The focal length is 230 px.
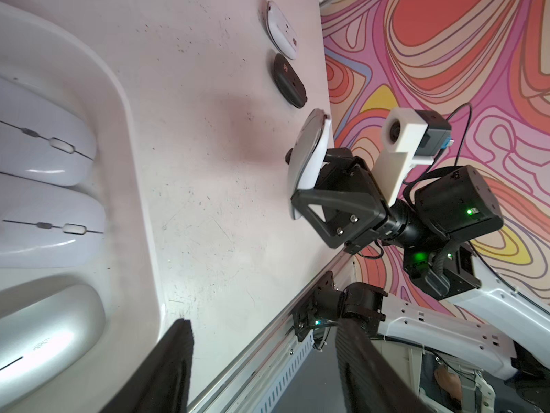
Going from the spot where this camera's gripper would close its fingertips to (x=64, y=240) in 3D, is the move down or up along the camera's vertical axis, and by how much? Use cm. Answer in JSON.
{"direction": "up", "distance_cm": 2.6}

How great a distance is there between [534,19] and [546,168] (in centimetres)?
29.7

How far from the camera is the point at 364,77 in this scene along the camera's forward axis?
69.1cm

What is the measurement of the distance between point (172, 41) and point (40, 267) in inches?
10.23

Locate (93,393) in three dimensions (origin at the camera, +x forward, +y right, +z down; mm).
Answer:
(168, -132, 127)

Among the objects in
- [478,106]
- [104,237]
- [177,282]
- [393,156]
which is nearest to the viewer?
[104,237]

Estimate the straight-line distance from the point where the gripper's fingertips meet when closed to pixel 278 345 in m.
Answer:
0.387

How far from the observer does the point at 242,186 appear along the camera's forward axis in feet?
1.213

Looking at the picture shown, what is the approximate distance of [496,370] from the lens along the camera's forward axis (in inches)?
14.12

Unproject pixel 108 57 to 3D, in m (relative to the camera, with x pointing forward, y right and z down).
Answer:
(0.222, -0.163, -0.136)

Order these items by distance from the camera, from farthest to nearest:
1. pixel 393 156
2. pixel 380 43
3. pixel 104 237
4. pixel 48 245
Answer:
pixel 380 43 → pixel 393 156 → pixel 104 237 → pixel 48 245

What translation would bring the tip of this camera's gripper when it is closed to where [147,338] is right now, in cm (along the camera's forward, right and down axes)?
(9.6, -10.5, 5.3)

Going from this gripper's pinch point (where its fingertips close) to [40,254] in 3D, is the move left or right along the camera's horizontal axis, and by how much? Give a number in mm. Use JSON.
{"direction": "left", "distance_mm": 165}

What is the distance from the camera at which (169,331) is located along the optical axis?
8.3 cm

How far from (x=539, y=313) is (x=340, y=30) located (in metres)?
0.766

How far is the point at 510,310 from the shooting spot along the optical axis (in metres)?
0.304

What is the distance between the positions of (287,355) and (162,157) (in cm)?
39.8

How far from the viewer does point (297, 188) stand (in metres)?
0.225

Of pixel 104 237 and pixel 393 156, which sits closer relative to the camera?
pixel 104 237

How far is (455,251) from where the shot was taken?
0.928ft

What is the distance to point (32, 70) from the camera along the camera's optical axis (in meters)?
0.168

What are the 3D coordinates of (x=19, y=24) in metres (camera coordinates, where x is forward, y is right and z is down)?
(0.134, -0.151, -0.101)

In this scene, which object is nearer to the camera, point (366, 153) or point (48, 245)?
point (48, 245)

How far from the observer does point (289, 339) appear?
0.460m

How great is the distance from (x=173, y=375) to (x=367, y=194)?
0.214 metres

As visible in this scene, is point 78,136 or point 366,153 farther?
point 366,153

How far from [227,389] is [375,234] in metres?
0.289
